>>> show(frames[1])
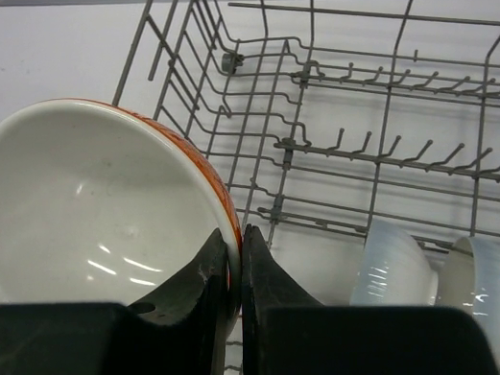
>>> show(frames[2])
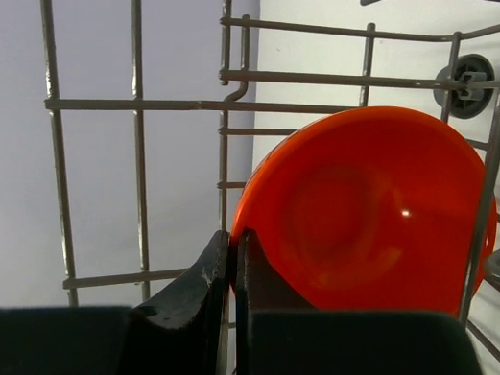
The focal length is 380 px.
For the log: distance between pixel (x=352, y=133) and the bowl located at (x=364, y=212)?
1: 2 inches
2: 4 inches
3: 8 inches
1
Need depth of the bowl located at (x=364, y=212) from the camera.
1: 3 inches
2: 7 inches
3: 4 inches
2
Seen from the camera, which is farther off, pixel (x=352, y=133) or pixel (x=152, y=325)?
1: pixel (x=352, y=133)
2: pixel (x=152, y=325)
1
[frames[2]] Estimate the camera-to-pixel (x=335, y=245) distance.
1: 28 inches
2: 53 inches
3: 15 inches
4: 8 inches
4
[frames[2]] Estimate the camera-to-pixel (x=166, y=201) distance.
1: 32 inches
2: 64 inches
1
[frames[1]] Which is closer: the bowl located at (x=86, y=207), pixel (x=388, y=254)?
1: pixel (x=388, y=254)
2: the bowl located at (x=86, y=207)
2
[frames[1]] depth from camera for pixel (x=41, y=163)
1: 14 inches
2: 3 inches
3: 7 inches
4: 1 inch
3
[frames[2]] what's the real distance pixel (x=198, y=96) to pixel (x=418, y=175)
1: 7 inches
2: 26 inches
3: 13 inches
2
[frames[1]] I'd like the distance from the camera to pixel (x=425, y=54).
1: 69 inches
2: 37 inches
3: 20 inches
3
